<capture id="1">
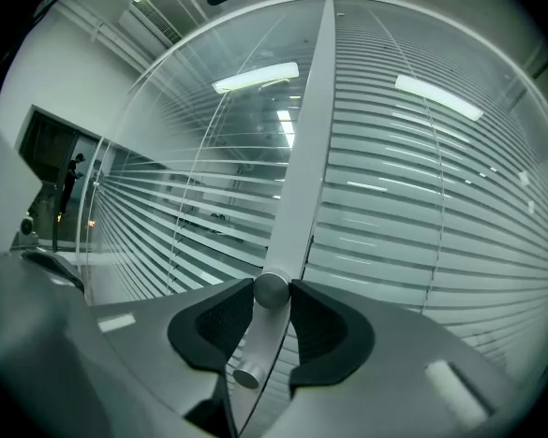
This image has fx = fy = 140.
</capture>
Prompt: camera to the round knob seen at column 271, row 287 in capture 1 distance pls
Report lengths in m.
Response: ~0.105 m.

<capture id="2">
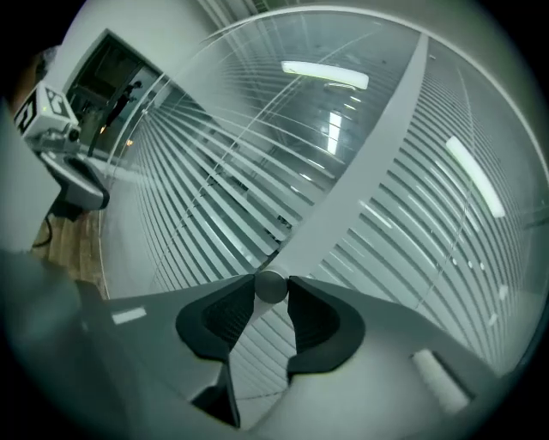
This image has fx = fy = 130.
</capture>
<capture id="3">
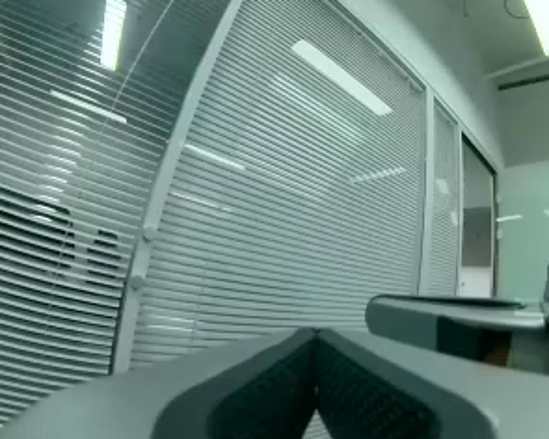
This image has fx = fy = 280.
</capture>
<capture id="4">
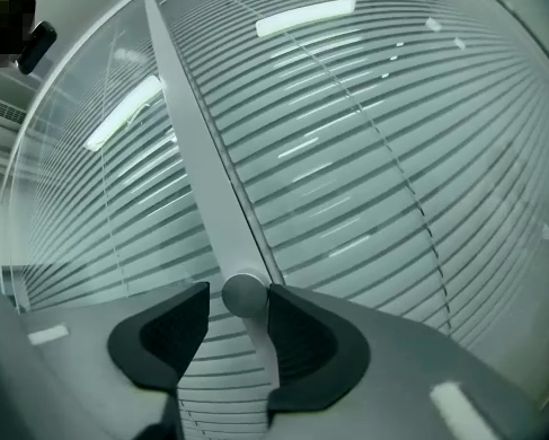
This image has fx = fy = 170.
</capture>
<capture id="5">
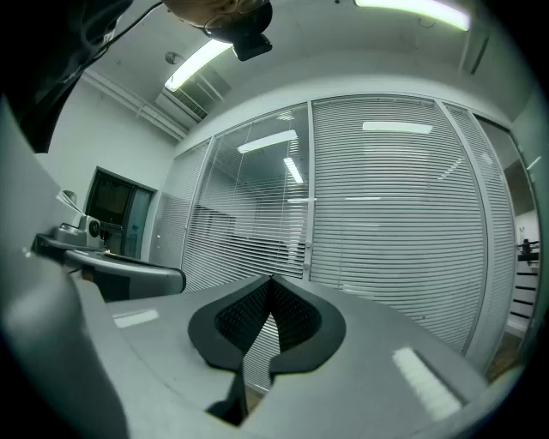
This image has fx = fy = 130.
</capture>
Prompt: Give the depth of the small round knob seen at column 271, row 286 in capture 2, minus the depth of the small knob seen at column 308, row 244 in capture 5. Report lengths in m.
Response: -0.509 m.

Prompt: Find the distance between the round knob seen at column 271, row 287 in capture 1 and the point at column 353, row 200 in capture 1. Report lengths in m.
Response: ~0.110 m.

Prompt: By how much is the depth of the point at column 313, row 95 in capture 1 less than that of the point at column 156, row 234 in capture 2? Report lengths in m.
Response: 0.109 m.

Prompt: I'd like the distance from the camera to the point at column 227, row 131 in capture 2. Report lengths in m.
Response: ~0.199 m.

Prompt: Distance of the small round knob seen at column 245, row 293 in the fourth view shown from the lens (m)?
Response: ~0.106 m.

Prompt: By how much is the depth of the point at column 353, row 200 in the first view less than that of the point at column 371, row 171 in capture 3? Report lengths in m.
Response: 0.939 m.

